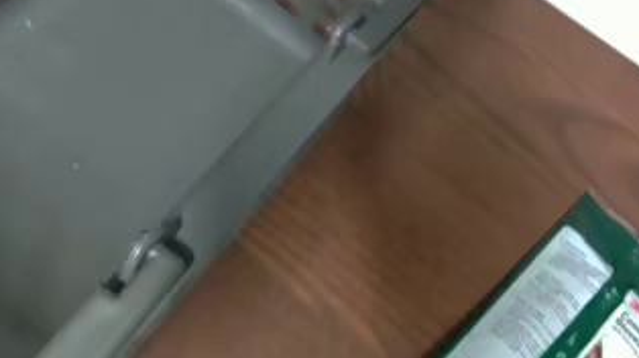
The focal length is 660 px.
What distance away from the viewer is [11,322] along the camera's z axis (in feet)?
1.410

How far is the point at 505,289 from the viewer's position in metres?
0.478

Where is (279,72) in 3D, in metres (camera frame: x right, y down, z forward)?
(-0.030, -0.082, 0.516)

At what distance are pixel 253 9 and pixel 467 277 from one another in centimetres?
26.5

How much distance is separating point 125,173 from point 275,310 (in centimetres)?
14.3

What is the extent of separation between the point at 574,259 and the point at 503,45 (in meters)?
0.196

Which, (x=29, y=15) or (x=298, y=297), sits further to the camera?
(x=29, y=15)

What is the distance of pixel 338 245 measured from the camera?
1.601 feet

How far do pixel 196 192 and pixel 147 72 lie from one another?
0.321 meters

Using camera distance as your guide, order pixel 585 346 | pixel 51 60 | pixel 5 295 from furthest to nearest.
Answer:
pixel 51 60 > pixel 585 346 > pixel 5 295

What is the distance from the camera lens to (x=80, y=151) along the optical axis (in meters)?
0.476

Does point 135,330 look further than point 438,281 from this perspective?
No

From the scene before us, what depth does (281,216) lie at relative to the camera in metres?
0.490

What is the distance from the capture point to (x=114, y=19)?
51.4 cm

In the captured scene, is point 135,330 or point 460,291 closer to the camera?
point 135,330

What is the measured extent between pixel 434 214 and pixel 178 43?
0.772 ft

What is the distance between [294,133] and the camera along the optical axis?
218 mm

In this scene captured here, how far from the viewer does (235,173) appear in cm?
21.0

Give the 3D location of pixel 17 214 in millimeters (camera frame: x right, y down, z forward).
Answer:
(-202, 24, 455)

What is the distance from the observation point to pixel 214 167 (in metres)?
0.210

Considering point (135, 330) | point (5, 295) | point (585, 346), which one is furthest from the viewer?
point (585, 346)

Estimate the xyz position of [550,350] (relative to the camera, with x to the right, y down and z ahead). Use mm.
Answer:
(165, 123, 457)
